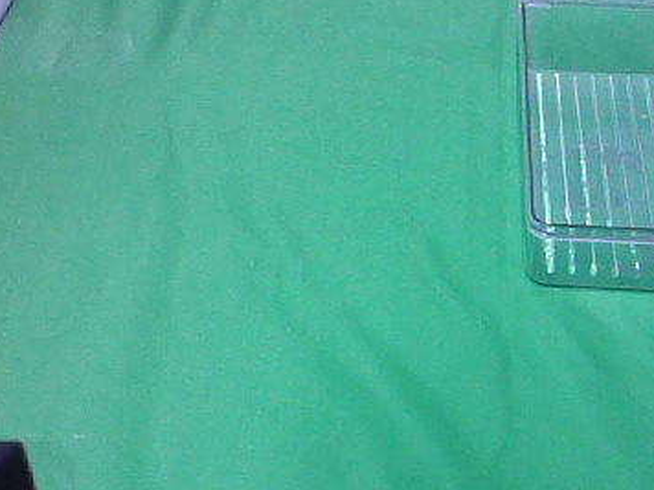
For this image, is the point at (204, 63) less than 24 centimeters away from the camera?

no

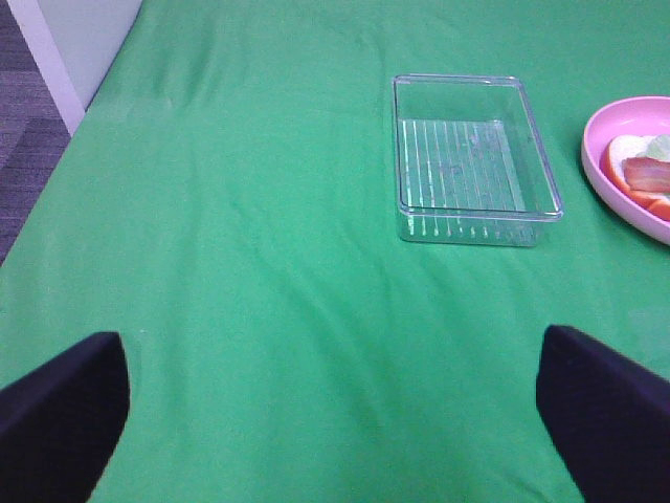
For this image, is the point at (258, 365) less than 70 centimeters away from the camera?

yes

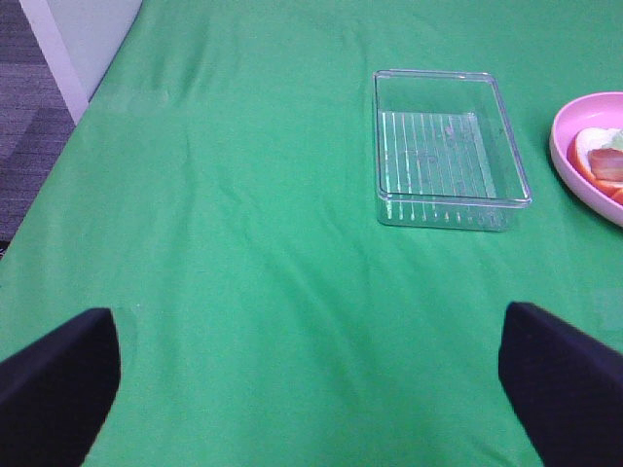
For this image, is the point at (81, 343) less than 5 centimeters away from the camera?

no

